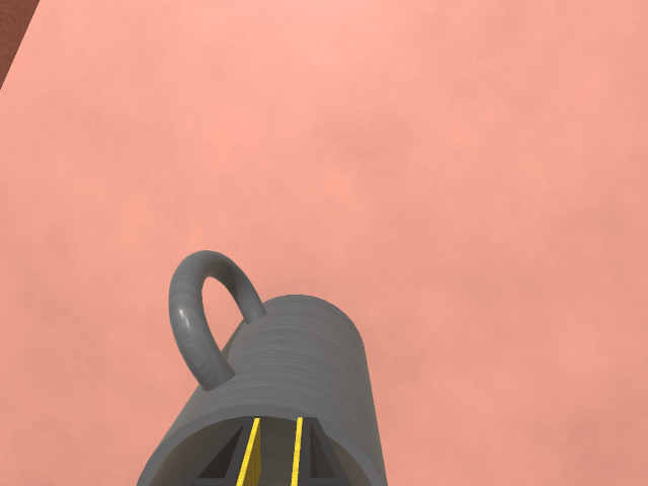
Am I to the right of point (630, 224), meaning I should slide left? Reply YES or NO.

NO

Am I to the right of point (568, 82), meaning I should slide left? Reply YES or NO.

NO

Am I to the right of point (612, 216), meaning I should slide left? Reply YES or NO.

NO

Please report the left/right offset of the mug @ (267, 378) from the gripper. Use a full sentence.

The lateral offset of the mug @ (267, 378) from the gripper fingertips is 0.5 centimetres left.

